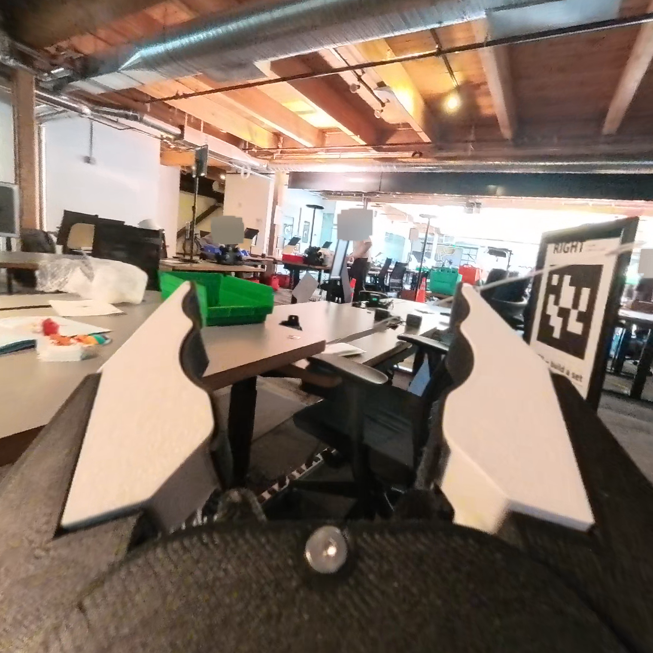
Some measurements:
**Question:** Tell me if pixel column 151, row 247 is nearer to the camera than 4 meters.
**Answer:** Yes.

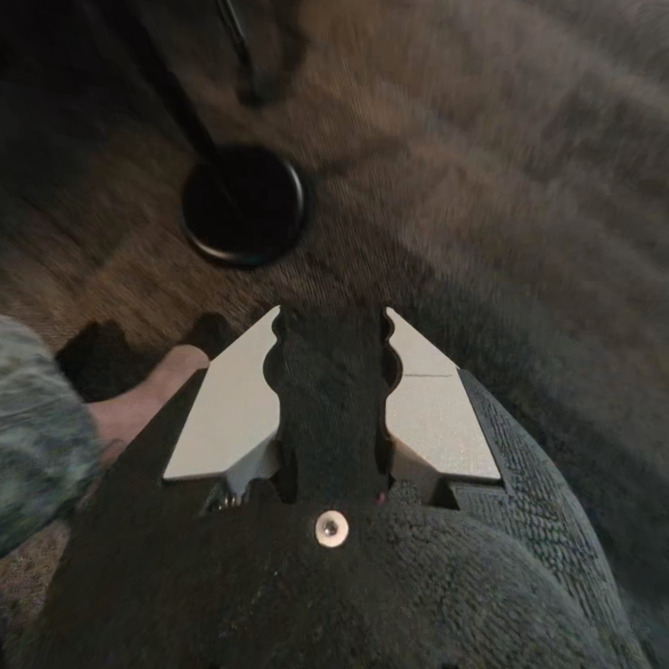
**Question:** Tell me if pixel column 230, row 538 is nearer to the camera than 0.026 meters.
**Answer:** No.

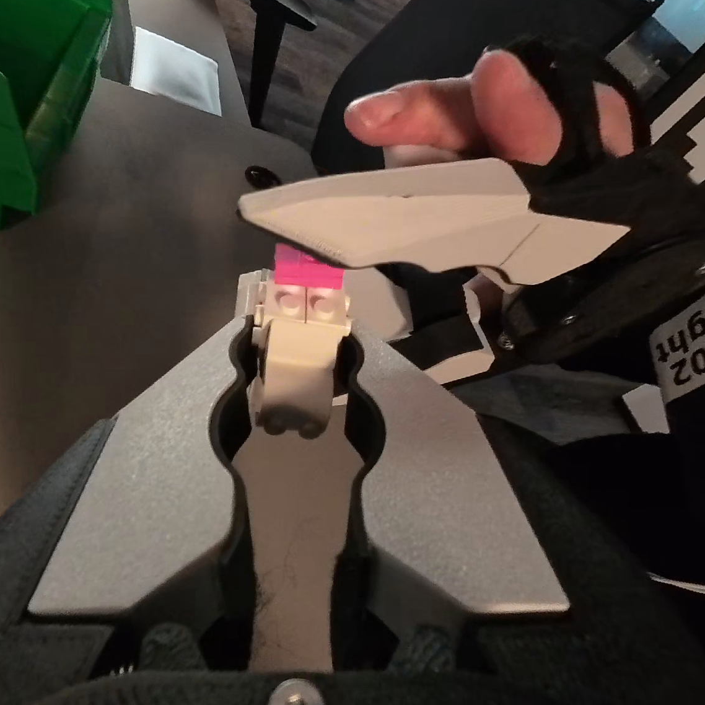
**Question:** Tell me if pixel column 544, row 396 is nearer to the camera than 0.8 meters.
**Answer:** No.

